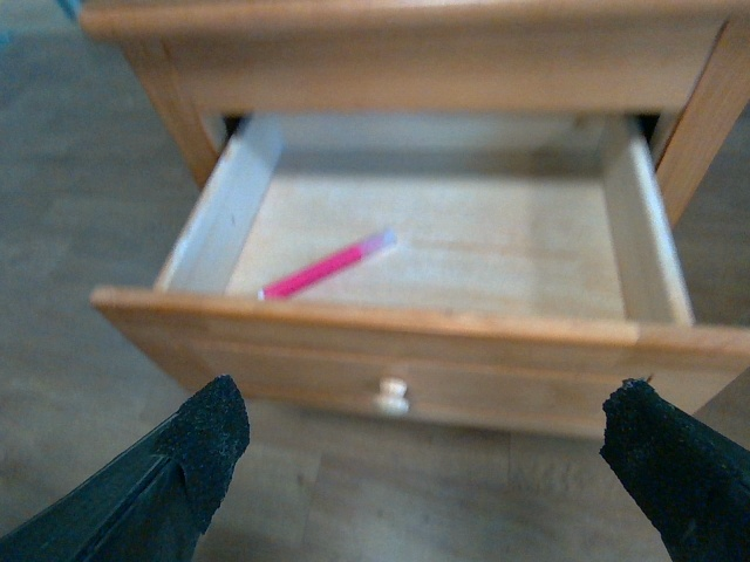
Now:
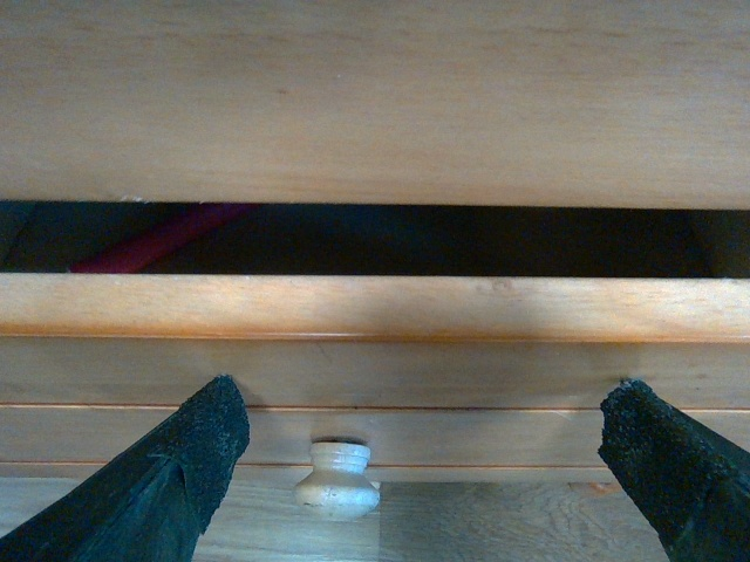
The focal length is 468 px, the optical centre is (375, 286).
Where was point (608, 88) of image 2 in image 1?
[484, 73]
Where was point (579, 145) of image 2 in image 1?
[482, 87]
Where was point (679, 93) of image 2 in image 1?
[500, 74]
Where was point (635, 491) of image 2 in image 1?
on the gripper
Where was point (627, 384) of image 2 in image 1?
on the gripper
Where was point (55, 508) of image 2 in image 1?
on the gripper
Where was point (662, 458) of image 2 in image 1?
on the gripper
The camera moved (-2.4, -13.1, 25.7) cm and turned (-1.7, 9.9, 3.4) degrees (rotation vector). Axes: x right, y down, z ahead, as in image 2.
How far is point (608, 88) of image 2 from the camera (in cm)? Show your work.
Same point in image 1: (484, 73)
Lens distortion: small
With the camera's turn undone = (484, 73) rotated by (1.7, -9.9, -3.4) degrees = (389, 57)
Disparity in x = 389 - 608 = -219 px
Pixels from centre = 389 - 375 = 14 px
Depth = (focal length * move right - pixels from centre * move ahead) / disparity = (468 * (-2.4) - 14 * 25.7) / (-219) = (-1123.2 - 359.8) / (-219) = -1483 / (-219) = 6.8 cm
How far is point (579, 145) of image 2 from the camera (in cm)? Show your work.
Same point in image 1: (482, 87)
Lens distortion: small
With the camera's turn undone = (482, 87) rotated by (1.7, -9.9, -3.4) degrees = (388, 71)
Disparity in x = 388 - 579 = -191 px
Pixels from centre = 388 - 375 = 13 px
Depth = (focal length * move right - pixels from centre * move ahead) / disparity = (468 * (-2.4) - 13 * 25.7) / (-191) = (-1123.2 - 334.1) / (-191) = -1457.3 / (-191) = 7.6 cm
